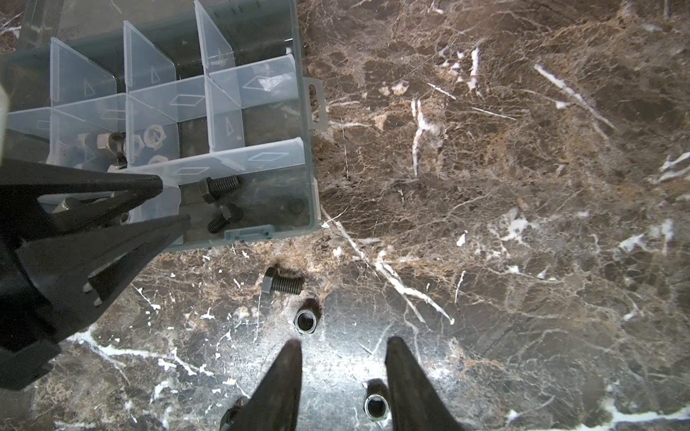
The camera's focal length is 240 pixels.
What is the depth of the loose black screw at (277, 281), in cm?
22.2
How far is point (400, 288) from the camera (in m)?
0.221
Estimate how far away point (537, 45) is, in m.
0.227
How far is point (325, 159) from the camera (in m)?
0.240
